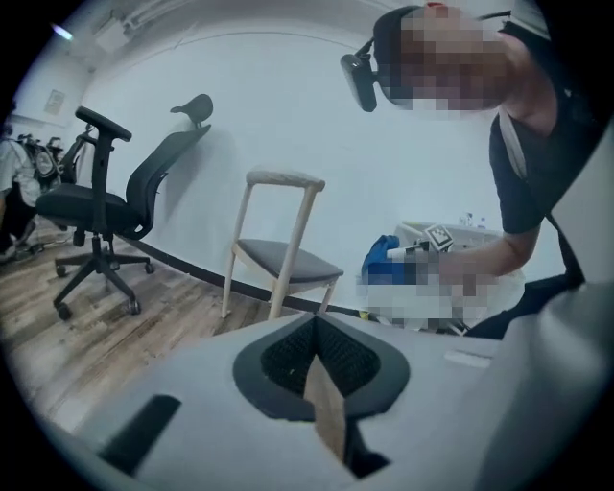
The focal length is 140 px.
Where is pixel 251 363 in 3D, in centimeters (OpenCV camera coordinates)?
(-2.5, 5.1, 4.8)

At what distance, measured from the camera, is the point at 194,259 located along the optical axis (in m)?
0.821

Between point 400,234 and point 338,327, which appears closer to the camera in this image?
point 338,327

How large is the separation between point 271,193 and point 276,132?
396 millimetres

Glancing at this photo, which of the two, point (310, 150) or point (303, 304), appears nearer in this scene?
point (310, 150)

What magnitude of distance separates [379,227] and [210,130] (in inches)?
51.40

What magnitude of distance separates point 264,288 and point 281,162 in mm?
784

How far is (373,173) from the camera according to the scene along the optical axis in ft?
2.705

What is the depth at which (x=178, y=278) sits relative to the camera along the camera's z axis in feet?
2.548

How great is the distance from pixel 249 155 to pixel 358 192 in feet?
2.300

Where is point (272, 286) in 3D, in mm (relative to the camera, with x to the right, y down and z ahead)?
(-105, 121, 394)

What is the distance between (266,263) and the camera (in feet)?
1.633

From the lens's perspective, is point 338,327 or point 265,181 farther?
point 265,181

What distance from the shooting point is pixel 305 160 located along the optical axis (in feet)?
2.602

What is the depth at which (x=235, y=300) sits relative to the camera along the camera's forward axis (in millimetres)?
845

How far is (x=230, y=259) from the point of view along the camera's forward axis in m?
0.579

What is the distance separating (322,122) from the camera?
30.01 inches

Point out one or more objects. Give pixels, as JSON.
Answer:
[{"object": "black office chair", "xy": [106, 207]}]
